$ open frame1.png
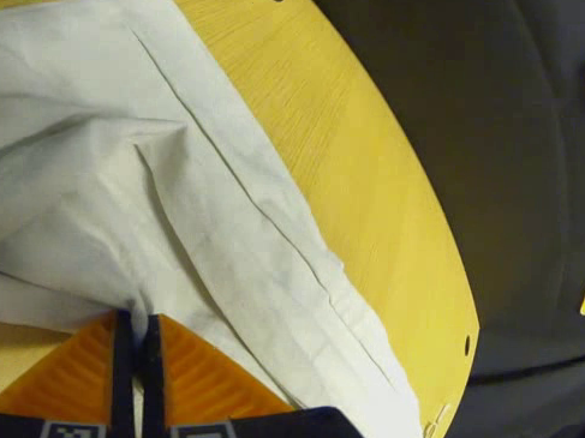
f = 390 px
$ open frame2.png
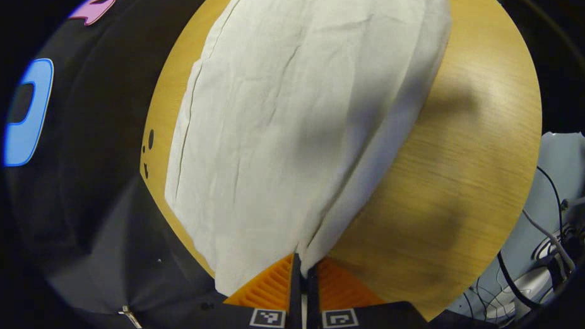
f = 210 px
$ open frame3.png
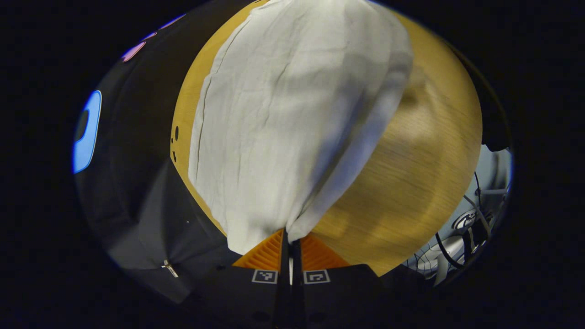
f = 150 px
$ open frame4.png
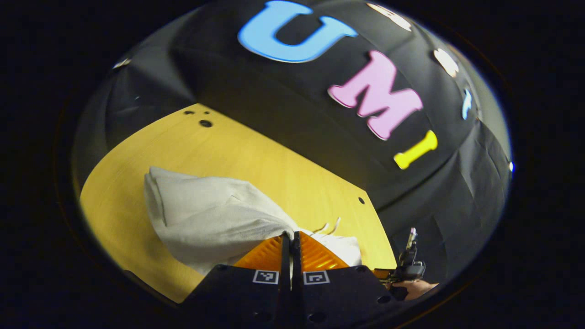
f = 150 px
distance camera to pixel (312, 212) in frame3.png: 12.4 centimeters
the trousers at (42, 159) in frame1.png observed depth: 11.5 centimeters
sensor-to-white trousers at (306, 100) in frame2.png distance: 13.9 centimeters
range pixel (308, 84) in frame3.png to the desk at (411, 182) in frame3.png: 12.7 centimeters
